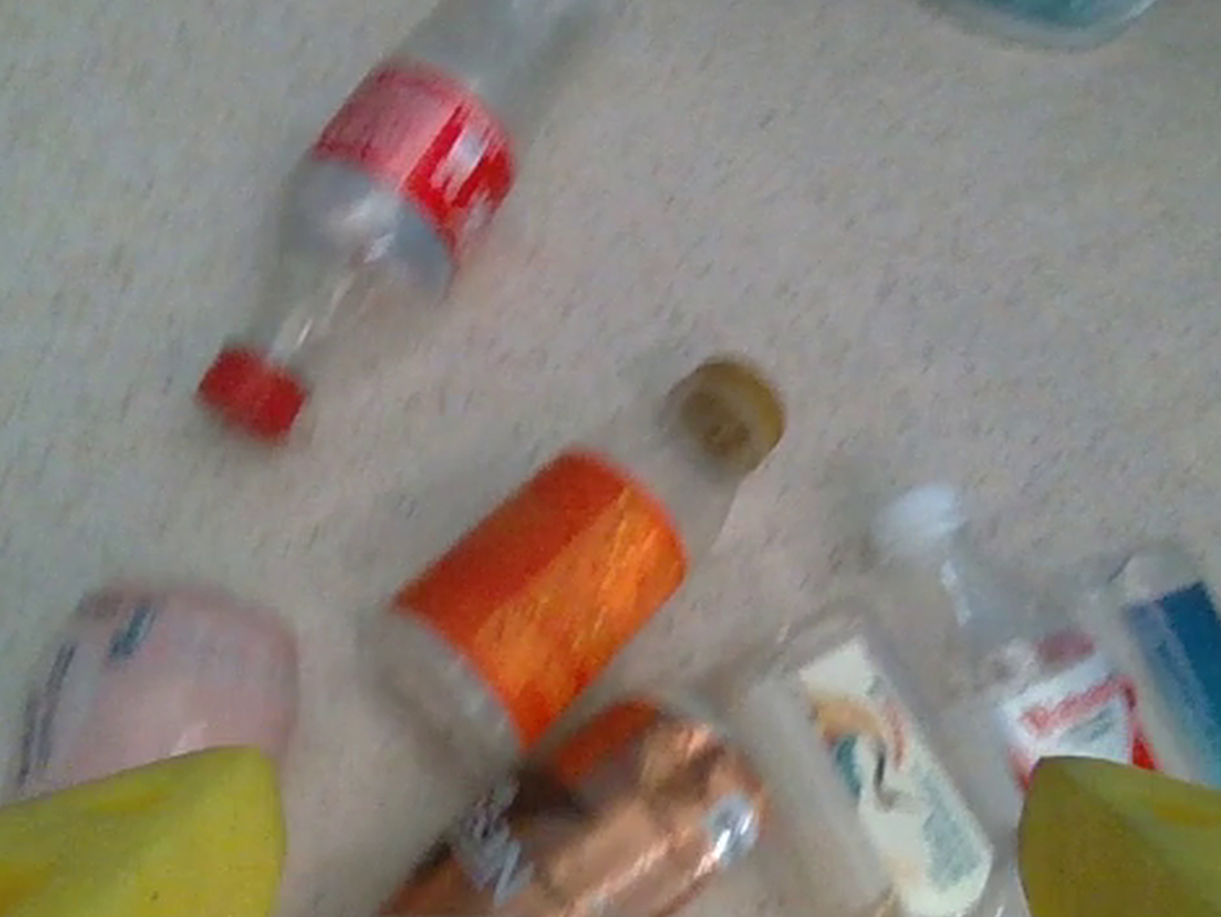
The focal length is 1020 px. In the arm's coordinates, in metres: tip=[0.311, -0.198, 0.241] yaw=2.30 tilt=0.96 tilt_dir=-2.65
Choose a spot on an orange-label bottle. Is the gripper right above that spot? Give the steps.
Orange-label bottle: pixel (554, 593)
Spot straight below the gripper: (418, 875)
Error right in the image: about 0.028 m
Error up in the image: about 0.072 m
Image right, in the arm's axes = (cos(yaw), sin(yaw)) = (cos(2.30), sin(2.30)) = (-0.666, 0.746)
Image up, in the arm's axes = (-sin(yaw), cos(yaw)) = (-0.746, -0.666)
Move = error right * image right + error up * image up = 0.028 * (-0.666, 0.746) + 0.072 * (-0.746, -0.666) = (-0.072, -0.027) m
Goal = tip + move = (0.311, -0.198) + (-0.072, -0.027) = (0.239, -0.225) m
Length of the move = sqrt((-0.072)^2 + (-0.027)^2) = 0.077 m
Lined up (within 0.02 m)? 0.077 >= 0.02, so no
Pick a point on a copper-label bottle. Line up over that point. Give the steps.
Copper-label bottle: pixel (583, 850)
Spot straight below the gripper: (418, 875)
Error right in the image: about 0.039 m
Error up in the image: about 0.006 m
Image right, in the arm's axes = (cos(yaw), sin(yaw)) = (cos(2.30), sin(2.30)) = (-0.666, 0.746)
Image up, in the arm's axes = (-sin(yaw), cos(yaw)) = (-0.746, -0.666)
Move = error right * image right + error up * image up = 0.039 * (-0.666, 0.746) + 0.006 * (-0.746, -0.666) = (-0.030, 0.025) m
Goal = tip + move = (0.311, -0.198) + (-0.030, 0.025) = (0.281, -0.173) m
Length of the move = sqrt((-0.030)^2 + 0.025^2) = 0.039 m
Lined up already (within 0.02 m)? 0.039 >= 0.02, so no
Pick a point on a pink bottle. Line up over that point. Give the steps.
Pink bottle: pixel (157, 684)
Spot straight below the gripper: (418, 875)
Error right in the image: about -0.067 m
Error up in the image: about 0.039 m
Image right, in the arm's axes = (cos(yaw), sin(yaw)) = (cos(2.30), sin(2.30)) = (-0.666, 0.746)
Image up, in the arm's axes = (-sin(yaw), cos(yaw)) = (-0.746, -0.666)
Move = error right * image right + error up * image up = -0.067 * (-0.666, 0.746) + 0.039 * (-0.746, -0.666) = (0.016, -0.076) m
Goal = tip + move = (0.311, -0.198) + (0.016, -0.076) = (0.327, -0.274) m
Length of the move = sqrt(0.016^2 + (-0.076)^2) = 0.078 m
Lined up already (within 0.02 m)? 0.078 >= 0.02, so no
